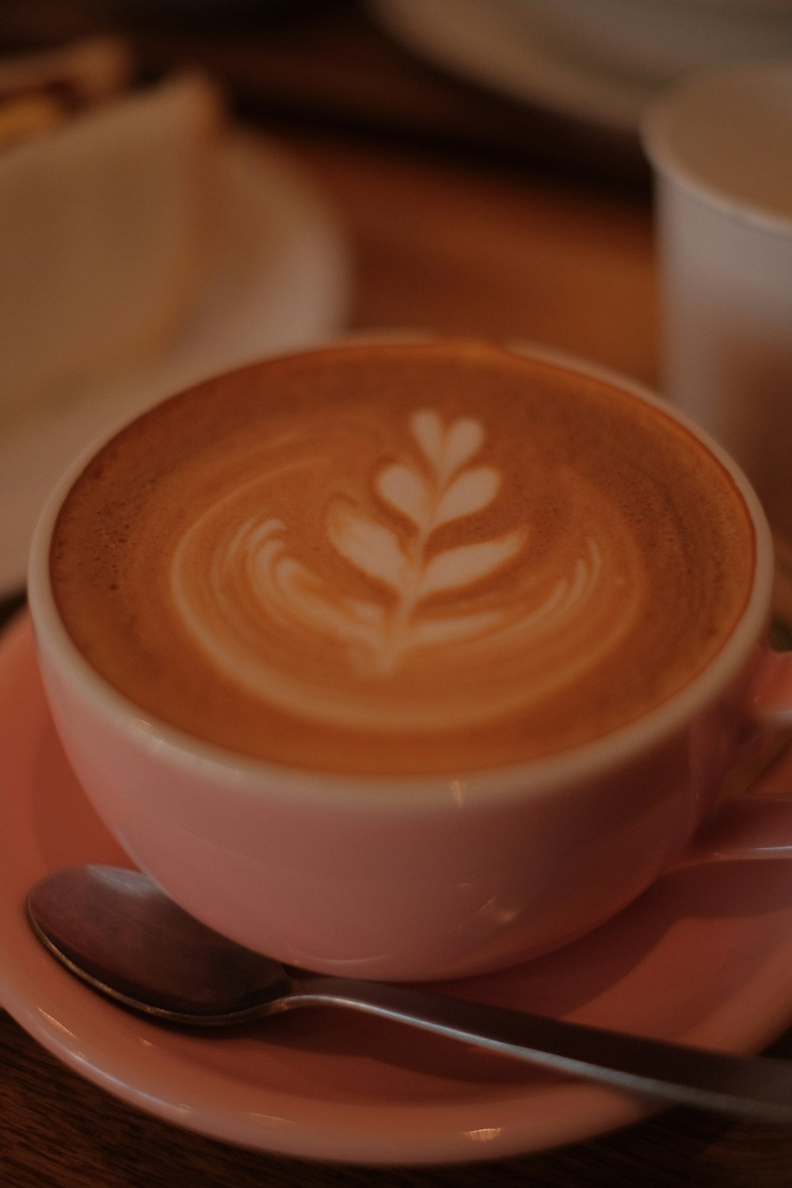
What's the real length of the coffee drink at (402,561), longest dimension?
Around 0.097 m, longest side.
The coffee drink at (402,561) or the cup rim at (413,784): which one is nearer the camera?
The cup rim, I think.
